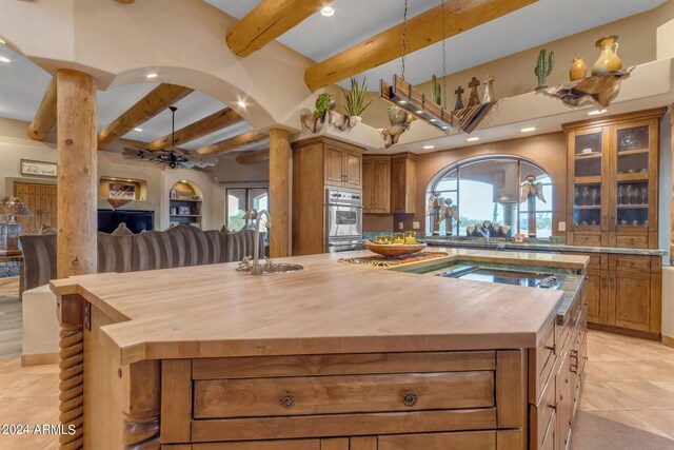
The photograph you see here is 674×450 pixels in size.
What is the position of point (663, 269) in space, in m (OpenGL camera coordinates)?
(3.35, -0.45, -3.27)

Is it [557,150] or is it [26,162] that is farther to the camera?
[26,162]

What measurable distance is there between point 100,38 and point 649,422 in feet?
15.6

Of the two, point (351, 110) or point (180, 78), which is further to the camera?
point (351, 110)

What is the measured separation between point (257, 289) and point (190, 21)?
309 cm

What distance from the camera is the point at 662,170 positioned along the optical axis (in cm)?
360

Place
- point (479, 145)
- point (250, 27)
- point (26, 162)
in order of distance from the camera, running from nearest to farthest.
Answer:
point (250, 27) → point (479, 145) → point (26, 162)

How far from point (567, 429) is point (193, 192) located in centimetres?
975

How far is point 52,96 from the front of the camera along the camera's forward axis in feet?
13.8

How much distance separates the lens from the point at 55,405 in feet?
6.84

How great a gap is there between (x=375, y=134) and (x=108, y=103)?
4.46m

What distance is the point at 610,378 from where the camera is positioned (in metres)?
2.55

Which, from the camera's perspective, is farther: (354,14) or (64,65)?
(354,14)

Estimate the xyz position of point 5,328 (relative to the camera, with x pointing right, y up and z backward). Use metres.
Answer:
(-3.67, -1.14, -3.53)

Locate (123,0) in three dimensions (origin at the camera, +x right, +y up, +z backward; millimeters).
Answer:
(-1738, 1828, -2602)

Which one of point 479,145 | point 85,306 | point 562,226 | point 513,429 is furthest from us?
point 479,145

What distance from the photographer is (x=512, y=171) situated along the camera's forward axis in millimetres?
4969

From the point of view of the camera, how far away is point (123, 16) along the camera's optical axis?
8.80 ft

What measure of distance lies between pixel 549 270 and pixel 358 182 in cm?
316

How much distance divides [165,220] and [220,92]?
5.93 meters

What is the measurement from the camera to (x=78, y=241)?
243cm

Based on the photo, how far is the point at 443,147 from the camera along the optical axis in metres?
5.30

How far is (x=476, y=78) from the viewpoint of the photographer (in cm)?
462
